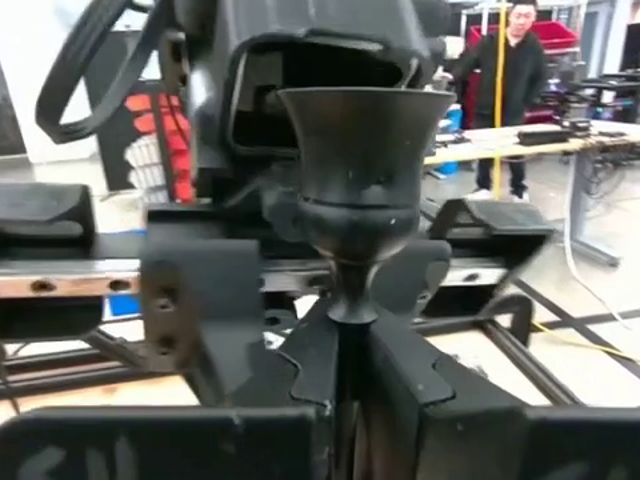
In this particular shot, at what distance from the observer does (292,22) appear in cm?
10.2

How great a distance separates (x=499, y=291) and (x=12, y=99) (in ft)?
18.247

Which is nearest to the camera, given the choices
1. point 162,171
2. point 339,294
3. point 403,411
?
point 403,411

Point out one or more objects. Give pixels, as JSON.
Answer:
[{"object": "person", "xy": [515, 67]}]

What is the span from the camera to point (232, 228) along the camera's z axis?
0.456 feet

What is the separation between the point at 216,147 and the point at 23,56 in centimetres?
545.4

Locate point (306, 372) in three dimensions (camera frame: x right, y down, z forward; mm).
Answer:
(-2, 21, 67)

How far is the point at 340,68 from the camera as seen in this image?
0.369 ft

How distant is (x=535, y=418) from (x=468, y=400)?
0.026m

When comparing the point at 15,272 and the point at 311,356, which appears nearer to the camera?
the point at 311,356

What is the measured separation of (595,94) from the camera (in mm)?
4191

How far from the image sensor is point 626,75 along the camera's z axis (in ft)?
14.342

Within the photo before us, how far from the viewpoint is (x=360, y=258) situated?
8.9cm

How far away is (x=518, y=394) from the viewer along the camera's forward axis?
544mm

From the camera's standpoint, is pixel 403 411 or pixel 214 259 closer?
pixel 403 411

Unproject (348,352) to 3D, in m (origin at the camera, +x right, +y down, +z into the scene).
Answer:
(0.006, 0.024, 0.091)

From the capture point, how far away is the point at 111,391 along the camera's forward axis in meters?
0.575
